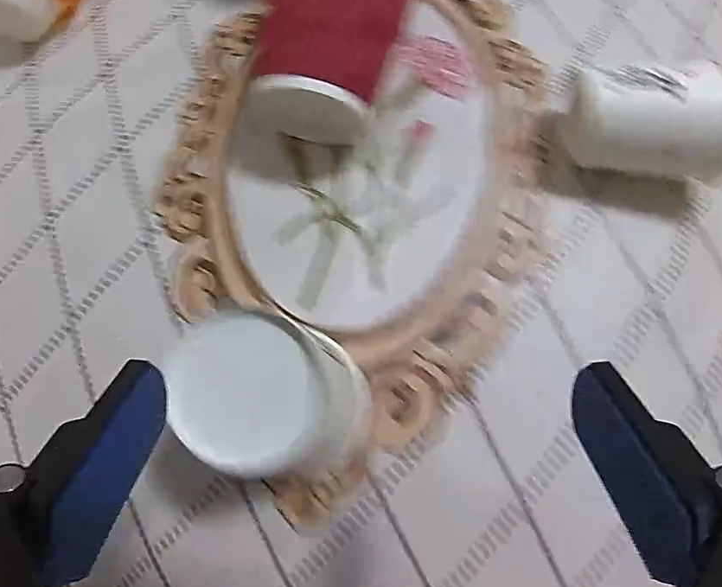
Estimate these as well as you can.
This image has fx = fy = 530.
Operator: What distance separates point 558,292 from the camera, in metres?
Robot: 0.262m
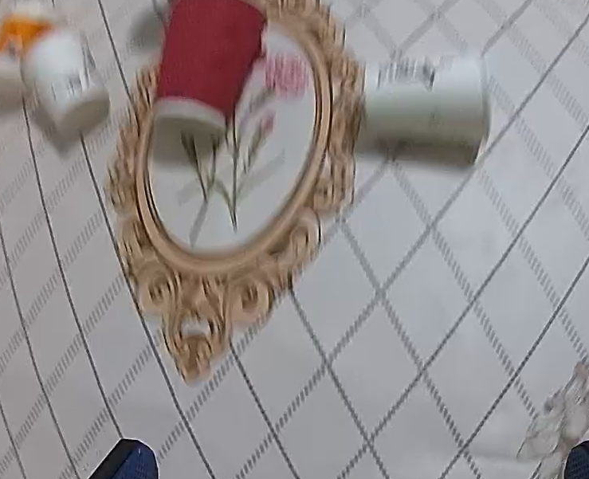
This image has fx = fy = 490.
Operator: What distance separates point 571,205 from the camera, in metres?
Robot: 0.336m
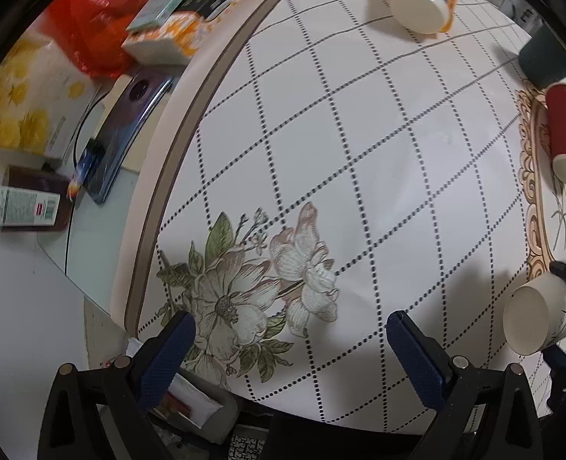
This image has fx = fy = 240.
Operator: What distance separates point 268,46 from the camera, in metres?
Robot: 0.173m
